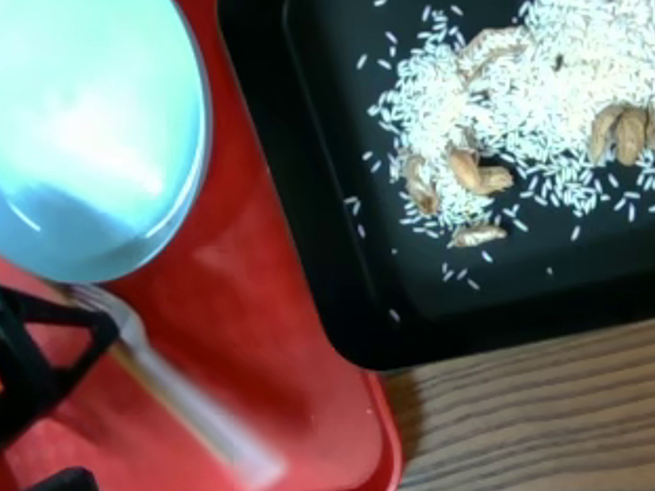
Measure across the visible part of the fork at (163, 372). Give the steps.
True size: about 15.8 cm
Edge pixels: (76, 285), (274, 484)
Apparent size = sqrt((274 - 76)^2 + (484 - 285)^2) = 281 px
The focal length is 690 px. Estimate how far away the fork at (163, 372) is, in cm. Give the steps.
Depth = focal length * true size / apparent size = 690 * 15.8 / 281 = 38.8 cm
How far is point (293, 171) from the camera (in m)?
0.307
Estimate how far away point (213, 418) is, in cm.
38.4
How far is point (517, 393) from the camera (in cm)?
33.0
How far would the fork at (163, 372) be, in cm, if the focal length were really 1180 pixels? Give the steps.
Depth = focal length * true size / apparent size = 1180 * 15.8 / 281 = 66.3 cm
